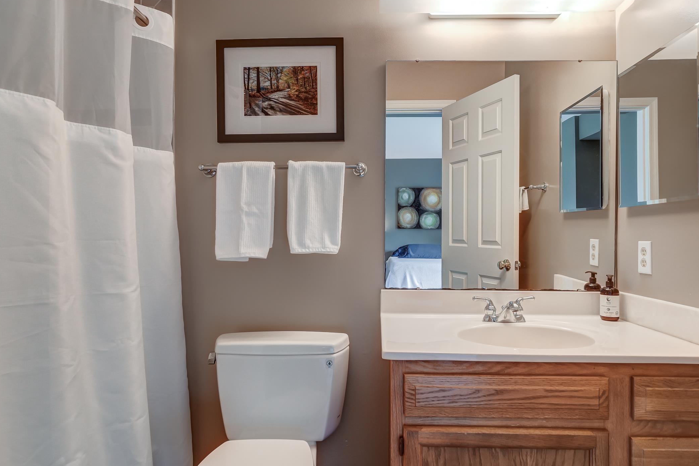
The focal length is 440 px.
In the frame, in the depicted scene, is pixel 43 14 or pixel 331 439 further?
pixel 331 439

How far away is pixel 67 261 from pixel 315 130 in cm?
90

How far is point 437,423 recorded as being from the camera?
43.3 inches

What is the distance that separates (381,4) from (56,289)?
1.28 metres

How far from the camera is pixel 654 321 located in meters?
1.33

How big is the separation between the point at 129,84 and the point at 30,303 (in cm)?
76

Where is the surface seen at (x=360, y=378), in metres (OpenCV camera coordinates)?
(0.04, 0.54, 1.63)

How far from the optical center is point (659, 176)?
1.29m

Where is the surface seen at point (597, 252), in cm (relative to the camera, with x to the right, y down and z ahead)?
(88, 7, 155)

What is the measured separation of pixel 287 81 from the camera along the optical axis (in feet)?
5.32

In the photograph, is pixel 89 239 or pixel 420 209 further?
pixel 420 209

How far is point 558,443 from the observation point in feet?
3.48

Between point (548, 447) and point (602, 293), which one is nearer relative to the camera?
point (548, 447)

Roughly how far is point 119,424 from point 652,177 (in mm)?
1693

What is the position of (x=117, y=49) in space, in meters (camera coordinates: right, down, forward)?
(-0.64, -0.51, 1.24)

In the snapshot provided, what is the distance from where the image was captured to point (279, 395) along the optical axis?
57.0 inches

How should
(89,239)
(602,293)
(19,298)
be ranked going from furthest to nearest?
(602,293) → (89,239) → (19,298)

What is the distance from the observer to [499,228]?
155 cm

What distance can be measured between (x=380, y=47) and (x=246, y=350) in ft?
3.80

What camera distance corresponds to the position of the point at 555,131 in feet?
5.13

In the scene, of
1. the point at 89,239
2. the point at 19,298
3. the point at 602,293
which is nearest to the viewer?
the point at 19,298

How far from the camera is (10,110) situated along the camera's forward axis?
94cm

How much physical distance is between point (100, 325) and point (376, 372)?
0.92 metres
